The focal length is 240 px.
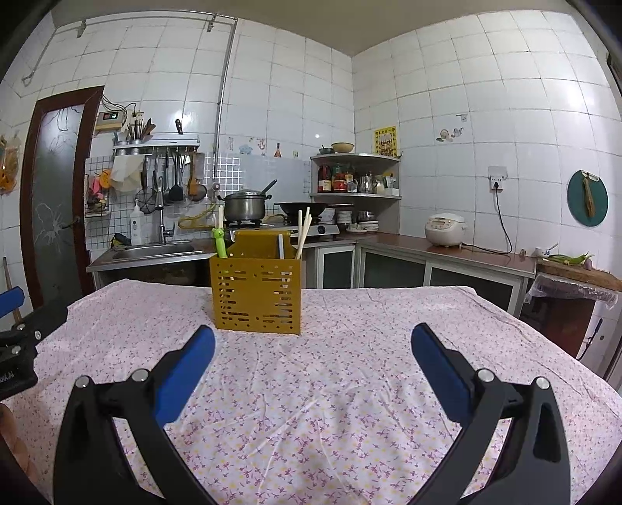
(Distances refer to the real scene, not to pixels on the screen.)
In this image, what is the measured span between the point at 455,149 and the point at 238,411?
1.89 meters

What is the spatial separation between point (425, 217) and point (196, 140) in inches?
68.94

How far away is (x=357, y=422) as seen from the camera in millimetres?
201

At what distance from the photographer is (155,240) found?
1296mm

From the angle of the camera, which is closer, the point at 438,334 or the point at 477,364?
the point at 477,364

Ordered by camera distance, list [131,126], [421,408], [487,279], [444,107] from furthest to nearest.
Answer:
[444,107], [131,126], [487,279], [421,408]

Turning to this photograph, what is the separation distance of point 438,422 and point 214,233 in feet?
1.41

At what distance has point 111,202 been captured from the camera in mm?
1094

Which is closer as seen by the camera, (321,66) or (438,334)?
(438,334)

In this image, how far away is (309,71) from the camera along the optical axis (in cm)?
174.3

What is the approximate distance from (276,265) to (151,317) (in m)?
0.28

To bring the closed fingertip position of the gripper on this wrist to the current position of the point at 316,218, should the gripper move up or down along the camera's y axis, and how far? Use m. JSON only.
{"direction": "up", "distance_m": 0.277}

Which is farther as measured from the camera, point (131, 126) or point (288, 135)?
point (288, 135)

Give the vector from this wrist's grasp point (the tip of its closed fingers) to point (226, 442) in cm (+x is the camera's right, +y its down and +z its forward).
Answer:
(-8.2, 14.1, 3.5)

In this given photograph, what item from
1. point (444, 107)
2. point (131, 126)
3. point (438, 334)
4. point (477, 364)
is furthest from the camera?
point (444, 107)

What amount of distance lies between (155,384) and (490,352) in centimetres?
42.8

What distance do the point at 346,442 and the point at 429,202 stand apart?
5.947 feet

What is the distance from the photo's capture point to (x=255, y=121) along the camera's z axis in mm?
1582

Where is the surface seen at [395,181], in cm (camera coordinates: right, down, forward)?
(69.5, -60.8, 183.8)

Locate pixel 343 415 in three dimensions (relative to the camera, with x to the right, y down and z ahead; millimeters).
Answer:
(34, 171, 211)

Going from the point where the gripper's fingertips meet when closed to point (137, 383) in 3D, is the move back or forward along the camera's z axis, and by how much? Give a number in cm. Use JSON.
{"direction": "back", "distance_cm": 7.3}

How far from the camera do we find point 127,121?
101.0 centimetres

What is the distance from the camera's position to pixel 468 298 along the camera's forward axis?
51.1 centimetres

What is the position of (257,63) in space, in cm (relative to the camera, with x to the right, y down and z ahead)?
(-44.3, -157.0, 145.5)

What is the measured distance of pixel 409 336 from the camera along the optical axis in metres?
0.37

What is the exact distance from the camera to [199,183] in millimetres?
1389

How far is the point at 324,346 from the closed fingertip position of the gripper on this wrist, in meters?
0.25
